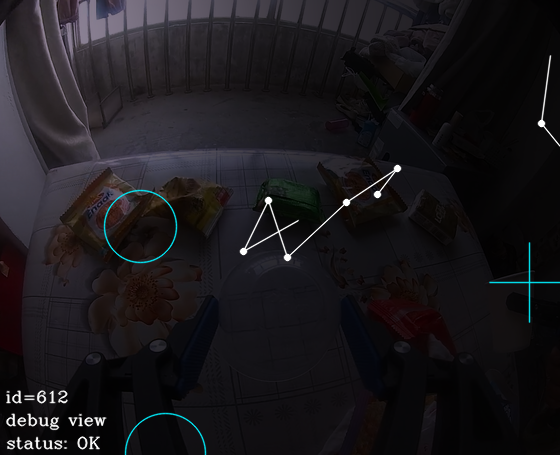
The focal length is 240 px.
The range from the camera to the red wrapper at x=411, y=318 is 165 mm.
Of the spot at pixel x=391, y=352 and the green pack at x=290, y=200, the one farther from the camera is the green pack at x=290, y=200.
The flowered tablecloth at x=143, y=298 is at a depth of 178 mm.
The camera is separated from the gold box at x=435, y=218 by 269 mm.
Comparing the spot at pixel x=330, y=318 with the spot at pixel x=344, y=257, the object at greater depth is the spot at pixel x=344, y=257.
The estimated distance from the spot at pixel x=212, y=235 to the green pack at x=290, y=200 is 86 mm.
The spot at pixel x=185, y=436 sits 116 mm from the camera.
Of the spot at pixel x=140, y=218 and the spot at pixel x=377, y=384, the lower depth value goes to the spot at pixel x=377, y=384.
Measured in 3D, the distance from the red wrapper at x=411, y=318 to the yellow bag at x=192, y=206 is 221 mm.
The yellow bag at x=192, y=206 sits 213 mm from the camera.
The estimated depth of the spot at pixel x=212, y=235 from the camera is 229 mm.
